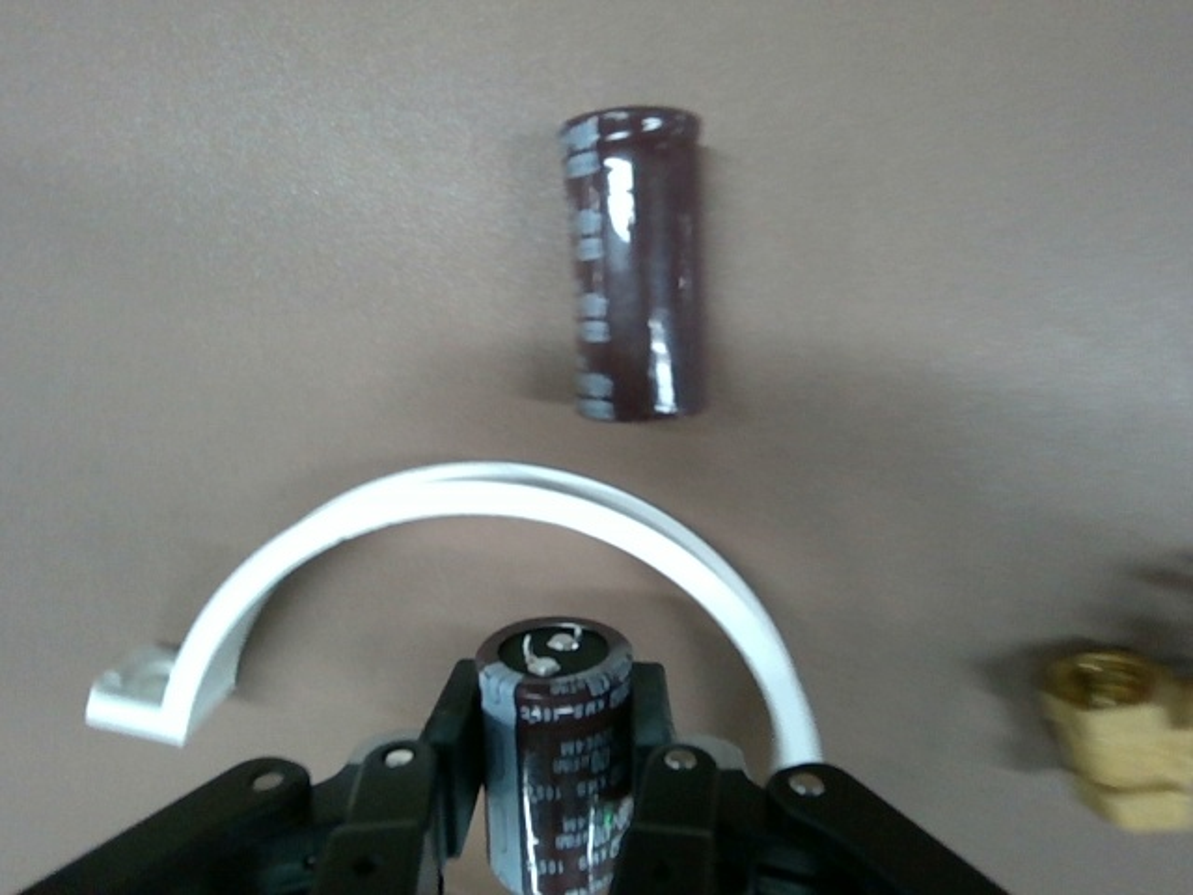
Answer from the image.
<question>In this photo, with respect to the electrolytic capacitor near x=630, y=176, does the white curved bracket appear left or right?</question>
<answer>left</answer>
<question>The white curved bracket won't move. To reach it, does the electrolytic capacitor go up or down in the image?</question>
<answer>down</answer>
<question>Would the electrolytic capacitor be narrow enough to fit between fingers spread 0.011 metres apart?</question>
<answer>no</answer>
